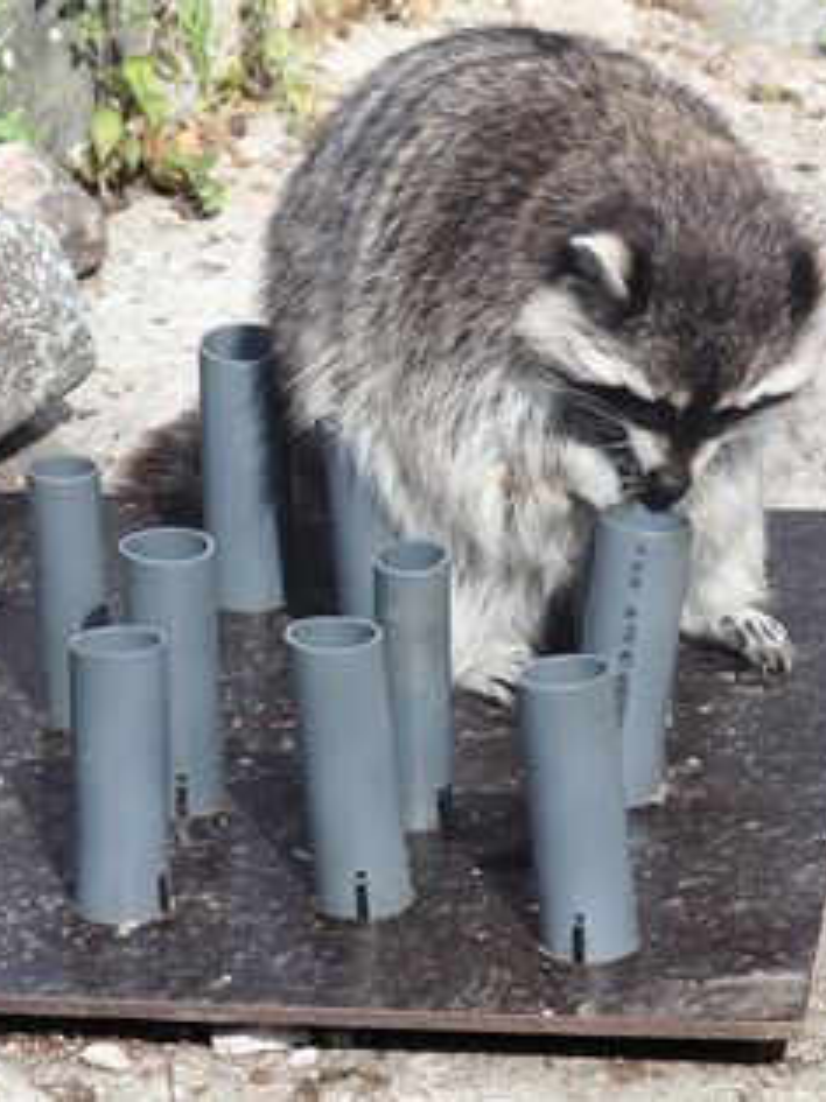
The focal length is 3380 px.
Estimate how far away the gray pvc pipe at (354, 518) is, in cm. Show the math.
Opposite edges: (345, 449), (359, 617)
Real size: about 30.0 cm
Apparent size = sqrt((359 - 345)^2 + (617 - 449)^2) = 169 px
Depth = focal length * real size / apparent size = 3380 * 30.0 / 169 = 600.0 cm
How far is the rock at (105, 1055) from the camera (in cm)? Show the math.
Opposite edges: (78, 1054), (134, 1065)
Real size: about 8.2 cm
Apparent size = sqrt((134 - 78)^2 + (1065 - 1054)^2) = 57 px
Depth = focal length * real size / apparent size = 3380 * 8.2 / 57 = 486.2 cm
